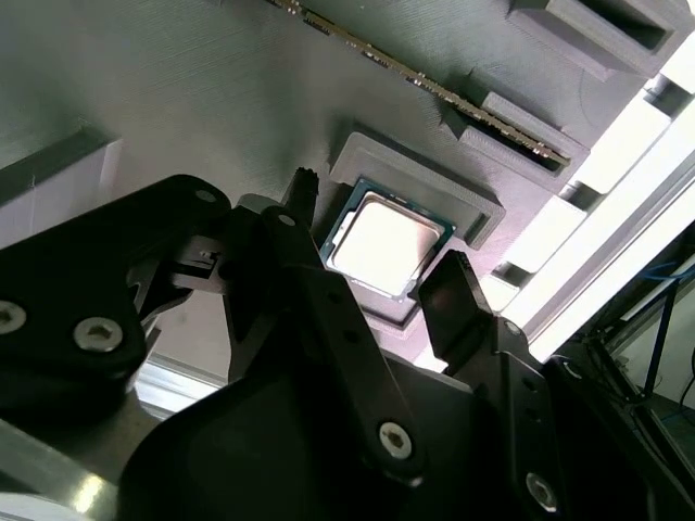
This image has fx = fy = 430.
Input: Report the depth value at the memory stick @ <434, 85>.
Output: 110 mm
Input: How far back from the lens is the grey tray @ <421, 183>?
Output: 139 mm
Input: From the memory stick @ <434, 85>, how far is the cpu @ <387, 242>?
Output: 55 mm
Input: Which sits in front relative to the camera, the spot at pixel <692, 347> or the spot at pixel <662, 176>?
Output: the spot at pixel <662, 176>
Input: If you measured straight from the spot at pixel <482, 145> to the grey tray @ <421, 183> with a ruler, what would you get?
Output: 25 mm
